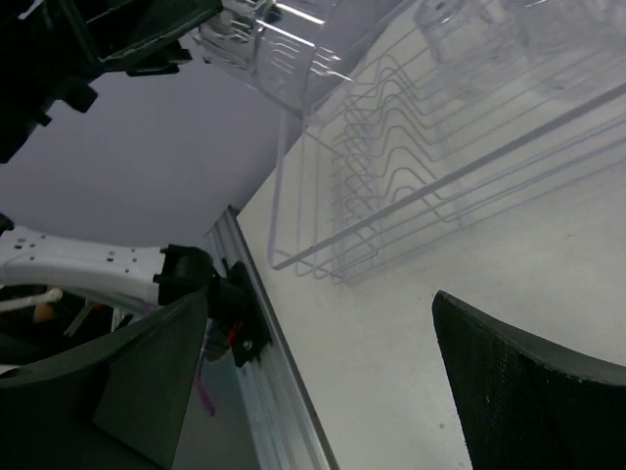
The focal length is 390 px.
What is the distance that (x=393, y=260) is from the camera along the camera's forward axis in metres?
0.449

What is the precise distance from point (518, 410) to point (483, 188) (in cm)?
35.9

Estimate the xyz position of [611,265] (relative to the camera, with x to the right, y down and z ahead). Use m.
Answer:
(0.223, 0.019, 0.292)

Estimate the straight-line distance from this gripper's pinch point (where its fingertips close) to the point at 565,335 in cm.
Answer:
24.4

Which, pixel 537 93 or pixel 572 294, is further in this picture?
pixel 537 93

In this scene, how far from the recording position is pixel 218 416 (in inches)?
21.30

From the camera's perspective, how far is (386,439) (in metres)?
0.357

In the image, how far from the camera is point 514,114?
41.9 centimetres

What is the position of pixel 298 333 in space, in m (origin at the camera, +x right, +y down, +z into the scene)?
(-0.029, 0.121, 0.507)

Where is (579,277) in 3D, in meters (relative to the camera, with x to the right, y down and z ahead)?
(0.207, 0.029, 0.304)

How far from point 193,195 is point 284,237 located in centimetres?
27.7

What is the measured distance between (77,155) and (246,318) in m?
0.431

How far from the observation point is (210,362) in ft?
1.993

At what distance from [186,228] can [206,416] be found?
0.413 m

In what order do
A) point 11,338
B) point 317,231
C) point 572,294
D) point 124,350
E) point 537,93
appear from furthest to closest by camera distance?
point 11,338 → point 317,231 → point 537,93 → point 572,294 → point 124,350

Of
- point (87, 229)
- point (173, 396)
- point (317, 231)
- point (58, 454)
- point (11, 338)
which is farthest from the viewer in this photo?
point (11, 338)

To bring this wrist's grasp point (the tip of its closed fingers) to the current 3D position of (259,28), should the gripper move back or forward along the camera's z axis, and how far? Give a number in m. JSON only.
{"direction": "forward", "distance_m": 0.063}

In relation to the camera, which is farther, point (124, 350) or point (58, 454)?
point (124, 350)

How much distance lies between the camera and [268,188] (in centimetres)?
75.6

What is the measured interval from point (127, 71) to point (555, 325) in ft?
1.173

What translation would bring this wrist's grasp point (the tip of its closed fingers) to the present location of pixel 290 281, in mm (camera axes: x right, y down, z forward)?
(-44, 41, 420)

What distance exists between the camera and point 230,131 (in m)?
0.756

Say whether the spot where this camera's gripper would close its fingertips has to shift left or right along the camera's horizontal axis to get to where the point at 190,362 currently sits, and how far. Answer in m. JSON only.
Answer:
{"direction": "left", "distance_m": 0.042}

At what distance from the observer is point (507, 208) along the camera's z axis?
37.6cm

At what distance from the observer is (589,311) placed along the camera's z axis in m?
0.289

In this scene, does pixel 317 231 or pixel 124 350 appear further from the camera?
pixel 317 231

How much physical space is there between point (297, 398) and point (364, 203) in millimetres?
263
